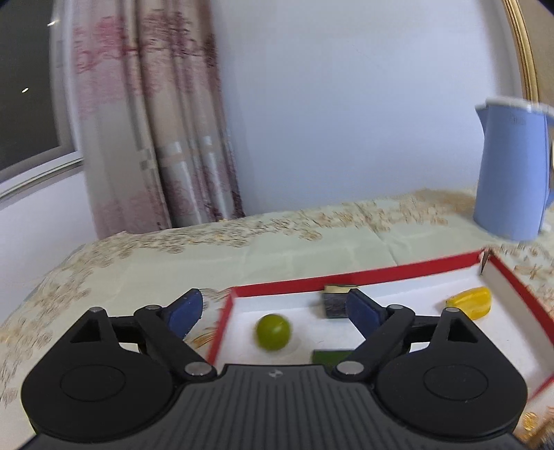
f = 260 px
Prompt: Does the round green fruit have a width larger than 0.49 in?
a. No
b. Yes
Response: b

Prompt: Work out how far the round green fruit is from the camera's viewpoint.
a. 8.4 in
b. 59.2 in
c. 16.1 in
d. 30.9 in
Response: a

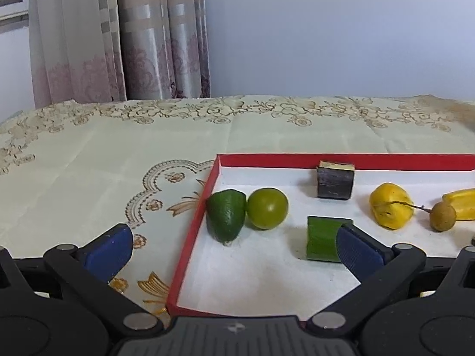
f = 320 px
Prompt: Does the lime at <267, 204> have a width larger than 3.1 in?
a. No
b. Yes
Response: a

Prompt: Work out how far the patterned cloth at <65, 171> is from the camera's viewpoint.
a. 8.1 in
b. 14.2 in
c. 4.7 in
Response: b

